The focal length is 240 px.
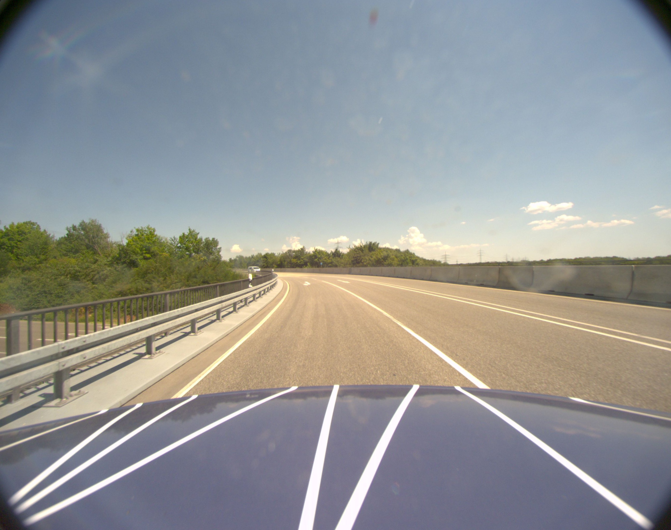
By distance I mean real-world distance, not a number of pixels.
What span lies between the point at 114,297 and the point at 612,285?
56861 millimetres

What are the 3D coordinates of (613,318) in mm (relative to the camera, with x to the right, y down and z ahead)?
(7375, 1342, 6269)

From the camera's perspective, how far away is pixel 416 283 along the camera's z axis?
62.3ft

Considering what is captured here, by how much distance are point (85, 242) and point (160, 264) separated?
114 ft

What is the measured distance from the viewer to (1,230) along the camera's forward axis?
169 ft

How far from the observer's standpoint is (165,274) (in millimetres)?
43672

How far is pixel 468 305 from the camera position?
8.82 m

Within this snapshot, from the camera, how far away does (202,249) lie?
5402cm

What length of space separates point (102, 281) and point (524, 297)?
6067 centimetres

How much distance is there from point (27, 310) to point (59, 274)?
23.6ft

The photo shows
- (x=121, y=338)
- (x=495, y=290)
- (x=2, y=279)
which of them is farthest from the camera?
(x=2, y=279)

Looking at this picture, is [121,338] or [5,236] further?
[5,236]

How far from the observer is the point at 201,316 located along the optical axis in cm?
552

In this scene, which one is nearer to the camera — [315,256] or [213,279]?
[213,279]

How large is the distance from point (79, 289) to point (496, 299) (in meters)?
59.7

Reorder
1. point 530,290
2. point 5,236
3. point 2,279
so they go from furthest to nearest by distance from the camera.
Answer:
1. point 5,236
2. point 2,279
3. point 530,290

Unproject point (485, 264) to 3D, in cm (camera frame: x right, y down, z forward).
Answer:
(1146, -27, 1815)

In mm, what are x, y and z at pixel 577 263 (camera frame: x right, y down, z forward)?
(12279, -193, 12039)

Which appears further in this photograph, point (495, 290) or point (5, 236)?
point (5, 236)

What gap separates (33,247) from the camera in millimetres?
47737

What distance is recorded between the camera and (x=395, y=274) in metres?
27.0

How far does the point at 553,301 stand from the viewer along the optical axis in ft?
29.3

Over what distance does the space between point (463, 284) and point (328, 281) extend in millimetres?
13425
